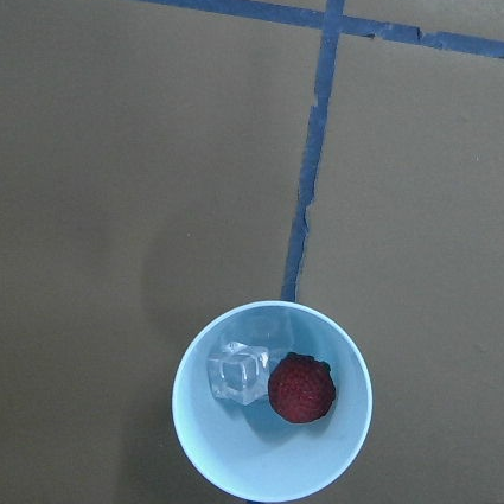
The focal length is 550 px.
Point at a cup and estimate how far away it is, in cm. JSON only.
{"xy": [261, 457], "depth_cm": 24.1}
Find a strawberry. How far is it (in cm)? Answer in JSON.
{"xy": [300, 386], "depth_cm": 25.6}
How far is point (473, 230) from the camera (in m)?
0.302
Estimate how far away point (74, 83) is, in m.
0.297
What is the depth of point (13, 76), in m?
0.296
